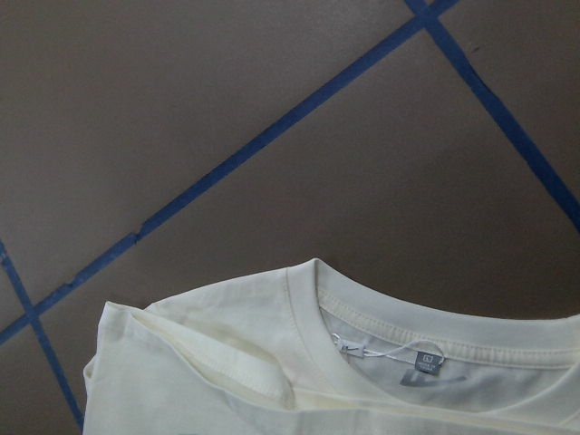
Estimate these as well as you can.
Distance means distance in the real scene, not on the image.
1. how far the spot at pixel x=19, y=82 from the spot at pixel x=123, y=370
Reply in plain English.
Straight-line distance, the spot at pixel x=19, y=82 to the spot at pixel x=123, y=370: 10.6in.
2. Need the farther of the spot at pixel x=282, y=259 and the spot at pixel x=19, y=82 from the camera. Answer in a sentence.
In terms of distance to the camera, between the spot at pixel x=282, y=259 and the spot at pixel x=19, y=82 the larger belongs to the spot at pixel x=19, y=82.
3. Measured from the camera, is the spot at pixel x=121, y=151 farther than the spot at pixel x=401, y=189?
yep
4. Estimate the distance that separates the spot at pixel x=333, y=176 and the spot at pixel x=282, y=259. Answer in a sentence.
As the crow flies, the spot at pixel x=333, y=176 to the spot at pixel x=282, y=259 is 2.7in.
